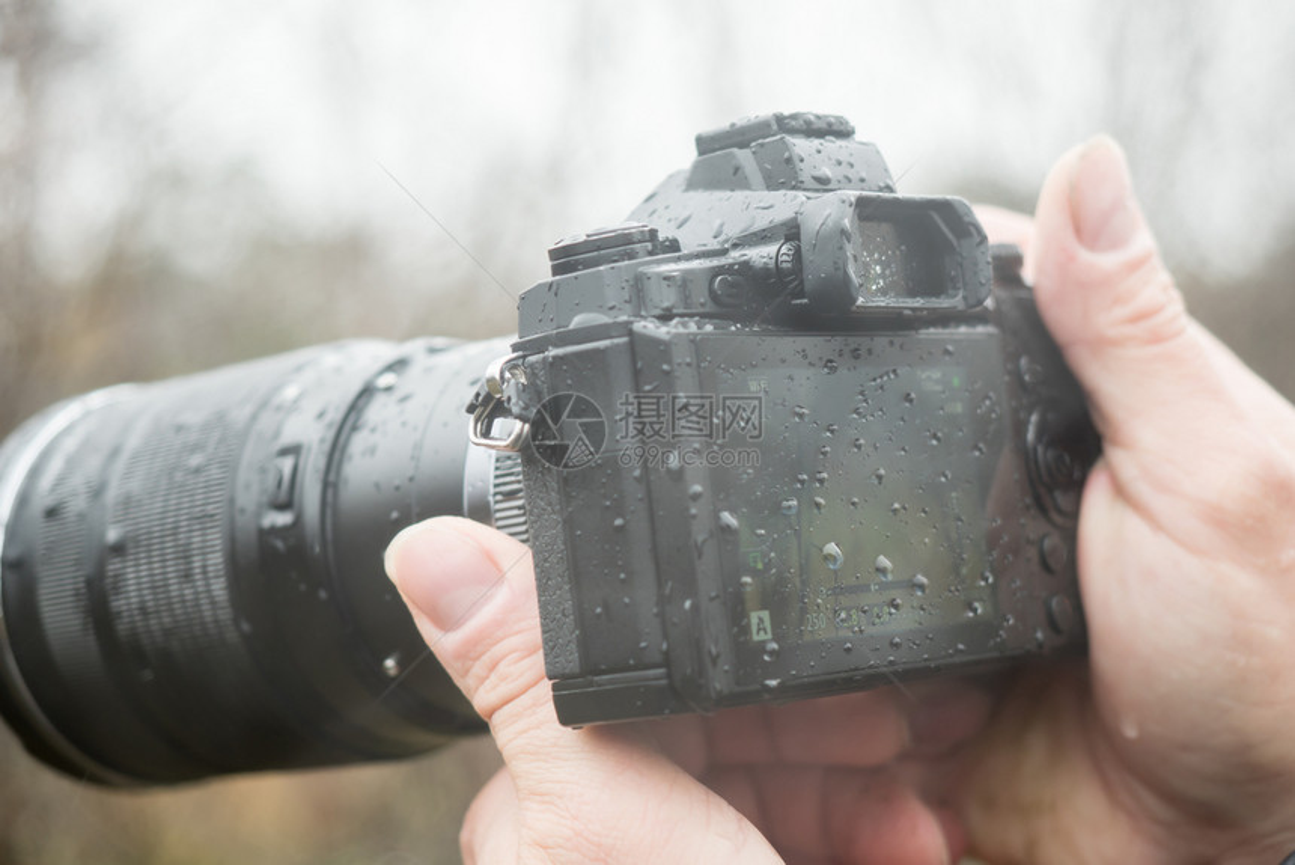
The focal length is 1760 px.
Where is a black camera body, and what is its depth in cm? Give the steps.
Location: (789, 436)
Edges: (473, 440), (1083, 409)
Span in pixels = √((1083 − 473)² + (440 − 409)²) = 611 px
Real span ≈ 9.3 cm
Depth = focal length × real span ÷ span in pixels = 1760 × 9.3 ÷ 611 = 26.8 cm
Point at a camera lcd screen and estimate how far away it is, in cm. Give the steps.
Location: (856, 501)
Edges: (825, 672), (886, 338)
Span in pixels = √((886 − 825)² + (672 − 338)²) = 340 px
Real span ≈ 5.3 cm
Depth = focal length × real span ÷ span in pixels = 1760 × 5.3 ÷ 340 = 27.4 cm
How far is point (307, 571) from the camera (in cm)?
34.2
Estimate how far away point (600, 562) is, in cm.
25.8
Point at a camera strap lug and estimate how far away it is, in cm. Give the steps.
Location: (497, 406)
Edges: (493, 449), (506, 354)
Span in pixels = √((506 − 493)² + (449 − 354)²) = 96 px
Real span ≈ 1.5 cm
Depth = focal length × real span ÷ span in pixels = 1760 × 1.5 ÷ 96 = 27.5 cm
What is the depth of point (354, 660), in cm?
34.2
